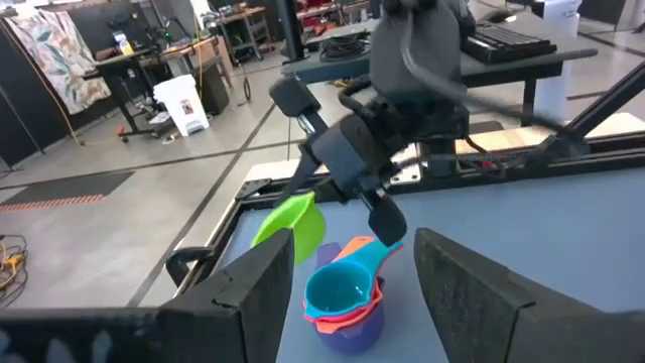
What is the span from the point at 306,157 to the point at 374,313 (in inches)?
6.59

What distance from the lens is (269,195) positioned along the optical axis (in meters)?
0.616

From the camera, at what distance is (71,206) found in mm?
2930

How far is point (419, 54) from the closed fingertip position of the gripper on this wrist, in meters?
0.160

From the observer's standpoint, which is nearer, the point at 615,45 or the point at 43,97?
the point at 615,45

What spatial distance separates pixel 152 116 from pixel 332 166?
4.567 metres

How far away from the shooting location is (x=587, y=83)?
2.668 metres

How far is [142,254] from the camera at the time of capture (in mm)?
2076

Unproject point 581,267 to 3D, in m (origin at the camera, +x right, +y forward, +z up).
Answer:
(0.286, 0.362, -0.093)

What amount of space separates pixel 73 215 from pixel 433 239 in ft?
11.371

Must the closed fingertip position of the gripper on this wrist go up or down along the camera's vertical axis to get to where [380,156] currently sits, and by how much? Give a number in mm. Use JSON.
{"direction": "up", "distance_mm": 41}

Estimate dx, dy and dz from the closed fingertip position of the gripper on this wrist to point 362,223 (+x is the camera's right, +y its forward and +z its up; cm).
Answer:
(4.8, 40.2, -4.2)

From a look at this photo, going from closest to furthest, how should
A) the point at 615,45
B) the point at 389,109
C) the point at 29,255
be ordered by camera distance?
the point at 389,109 < the point at 29,255 < the point at 615,45

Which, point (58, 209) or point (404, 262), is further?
point (58, 209)

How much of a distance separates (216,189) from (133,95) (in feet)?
8.549

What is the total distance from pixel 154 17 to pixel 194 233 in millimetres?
3894

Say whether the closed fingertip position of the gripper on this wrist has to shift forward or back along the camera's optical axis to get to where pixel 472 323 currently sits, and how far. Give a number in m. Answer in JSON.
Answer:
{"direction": "back", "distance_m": 0.038}

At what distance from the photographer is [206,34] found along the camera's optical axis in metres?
4.905

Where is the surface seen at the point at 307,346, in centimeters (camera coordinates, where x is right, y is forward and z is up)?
(-1.9, 35.9, -17.9)

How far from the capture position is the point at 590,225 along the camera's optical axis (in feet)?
1.332

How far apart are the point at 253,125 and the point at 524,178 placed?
3.350 m

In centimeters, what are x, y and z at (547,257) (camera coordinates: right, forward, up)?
(26.2, 38.2, -8.6)

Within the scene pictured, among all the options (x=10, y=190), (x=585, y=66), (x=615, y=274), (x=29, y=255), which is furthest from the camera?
(x=10, y=190)

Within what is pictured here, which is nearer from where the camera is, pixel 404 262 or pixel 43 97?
pixel 404 262

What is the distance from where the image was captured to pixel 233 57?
584.3 cm

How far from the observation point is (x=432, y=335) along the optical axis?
13.29 inches

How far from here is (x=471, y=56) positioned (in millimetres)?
887
